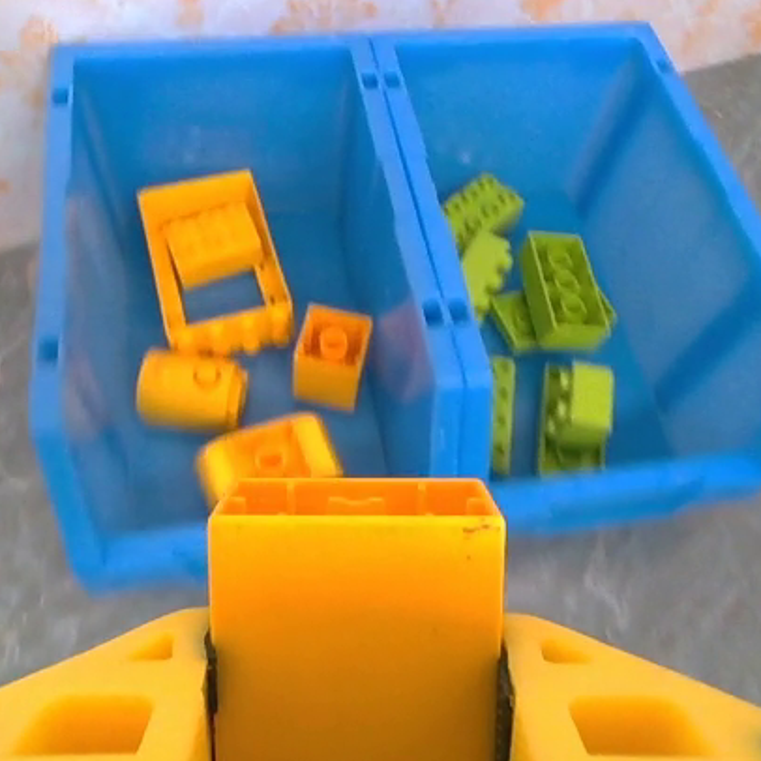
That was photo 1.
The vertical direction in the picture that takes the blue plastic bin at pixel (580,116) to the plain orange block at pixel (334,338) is down.
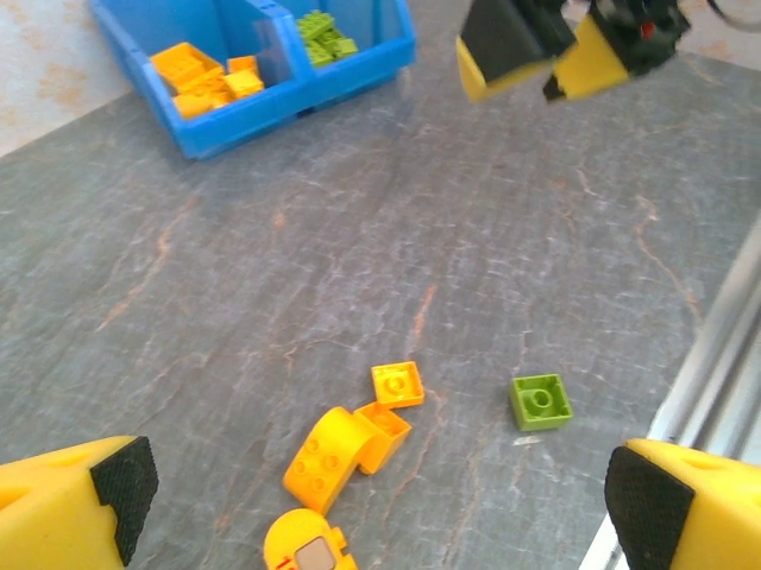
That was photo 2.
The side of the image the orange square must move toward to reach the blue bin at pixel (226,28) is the left.
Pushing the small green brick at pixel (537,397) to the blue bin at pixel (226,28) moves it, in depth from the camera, farther
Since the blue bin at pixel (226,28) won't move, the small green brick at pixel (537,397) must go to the left in the image to meet it.
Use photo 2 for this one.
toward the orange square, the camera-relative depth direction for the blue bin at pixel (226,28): closer
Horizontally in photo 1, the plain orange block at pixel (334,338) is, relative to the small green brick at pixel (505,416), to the left.
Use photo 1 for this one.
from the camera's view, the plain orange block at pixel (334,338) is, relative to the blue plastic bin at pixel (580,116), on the left.
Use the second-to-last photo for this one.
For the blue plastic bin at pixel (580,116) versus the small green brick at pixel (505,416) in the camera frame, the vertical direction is up.
